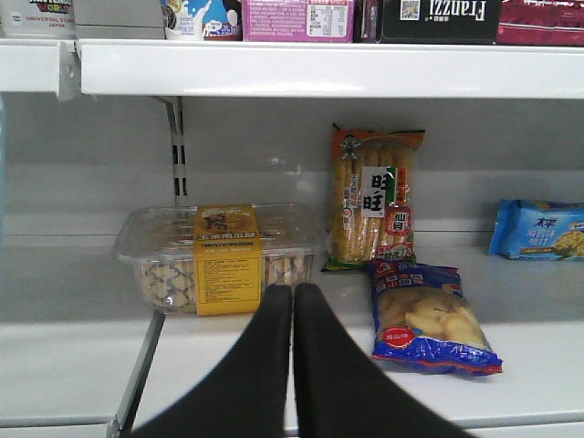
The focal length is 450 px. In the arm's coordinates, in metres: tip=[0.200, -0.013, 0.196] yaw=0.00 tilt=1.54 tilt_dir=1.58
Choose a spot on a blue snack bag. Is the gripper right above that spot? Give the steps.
Blue snack bag: pixel (430, 315)
Going straight down, the gripper lands at: (288, 399)
Gap right in the image ≈ 0.154 m
Gap up in the image ≈ 0.292 m
Image right, in the arm's axes = (cos(yaw), sin(yaw)) = (cos(0.00), sin(0.00)) = (1.000, 0.000)
Image up, in the arm's axes = (-sin(yaw), cos(yaw)) = (0.000, 1.000)
Move = gap right * image right + gap up * image up = 0.154 * (1.000, 0.000) + 0.292 * (0.000, 1.000) = (0.154, 0.292) m
Goal = tip + move = (0.200, -0.013) + (0.154, 0.292) = (0.354, 0.279) m
Length of the move = sqrt(0.154^2 + 0.292^2) = 0.330 m
Lined up (within 0.02 m)? 0.330 >= 0.02, so no
